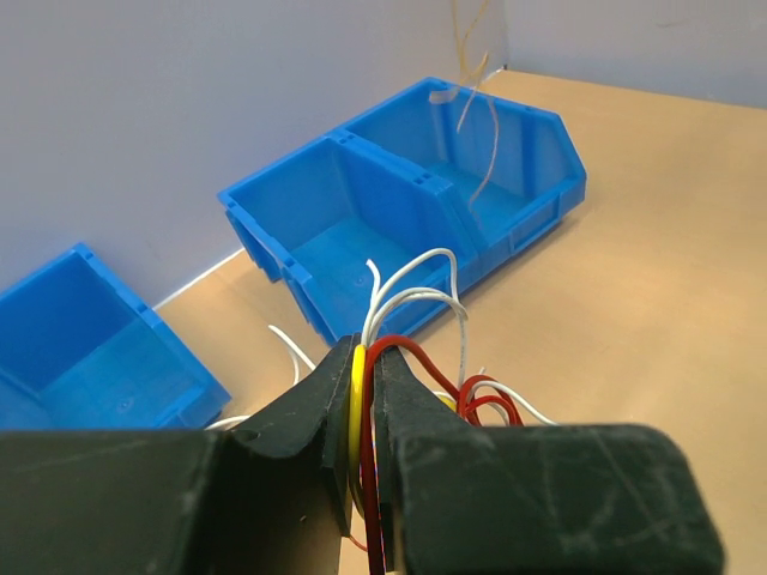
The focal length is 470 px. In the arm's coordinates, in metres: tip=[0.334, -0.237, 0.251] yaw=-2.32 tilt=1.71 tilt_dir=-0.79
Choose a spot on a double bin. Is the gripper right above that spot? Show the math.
Double bin: pixel (360, 155)
Going straight down, the gripper lands: below the image
Gap right in the image ≈ -0.046 m
Gap up in the image ≈ 0.361 m
Image right, in the arm's axes = (cos(yaw), sin(yaw)) = (cos(-2.32), sin(-2.32)) = (-0.681, -0.732)
Image up, in the arm's axes = (-sin(yaw), cos(yaw)) = (0.732, -0.681)
Move = gap right * image right + gap up * image up = -0.046 * (-0.681, -0.732) + 0.361 * (0.732, -0.681) = (0.296, -0.212) m
Target = tip + move = (0.334, -0.237) + (0.296, -0.212) = (0.630, -0.449) m
Distance to move = sqrt(0.296^2 + (-0.212)^2) = 0.364 m
Lined up (within 0.02 m)? 0.364 >= 0.02, so no
